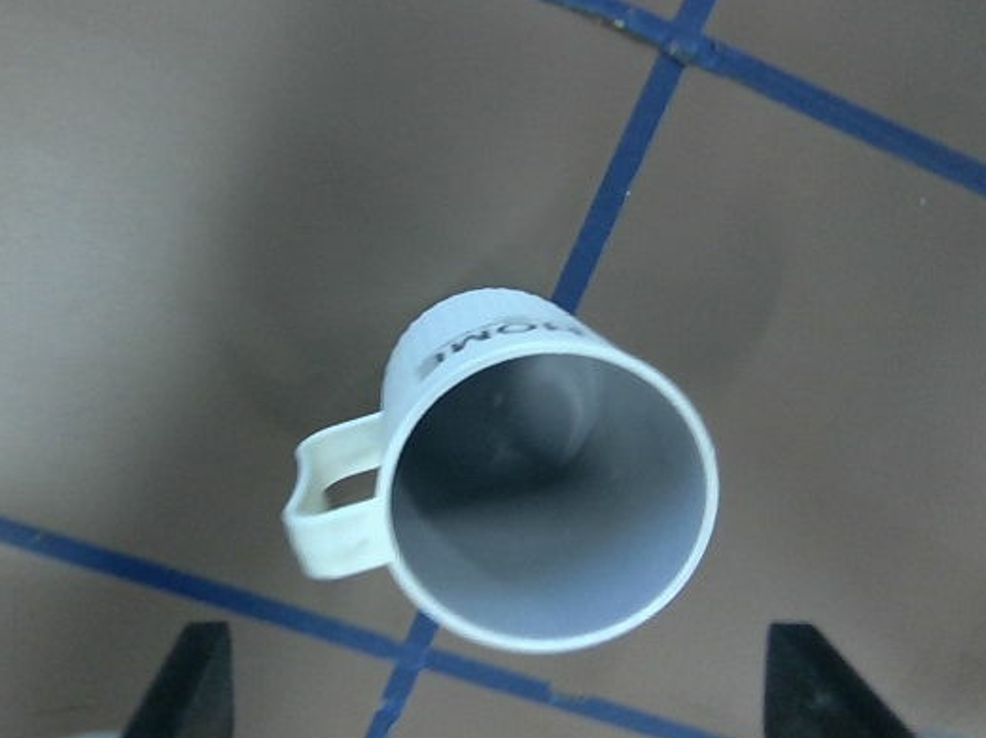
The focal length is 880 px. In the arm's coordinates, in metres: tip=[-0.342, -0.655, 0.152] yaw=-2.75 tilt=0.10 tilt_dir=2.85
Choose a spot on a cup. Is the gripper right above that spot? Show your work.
Cup: pixel (559, 474)
Where the gripper would land: (430, 426)
Offset right in the picture ≈ 0.044 m
Offset up in the picture ≈ -0.017 m
Picture right, in the arm's axes = (cos(yaw), sin(yaw)) = (cos(-2.75), sin(-2.75)) = (-0.924, -0.382)
Picture up, in the arm's axes = (-sin(yaw), cos(yaw)) = (0.382, -0.924)
Move = offset right × picture right + offset up × picture up = 0.044 × (-0.924, -0.382) + (-0.017) × (0.382, -0.924) = (-0.047, -0.001) m
New position = tip + move = (-0.342, -0.655) + (-0.047, -0.001) = (-0.389, -0.656) m
Distance to move = √((-0.047)² + (-0.001)²) = 0.047 m
Lined up (within 0.02 m)? 0.047 ≥ 0.02, so no
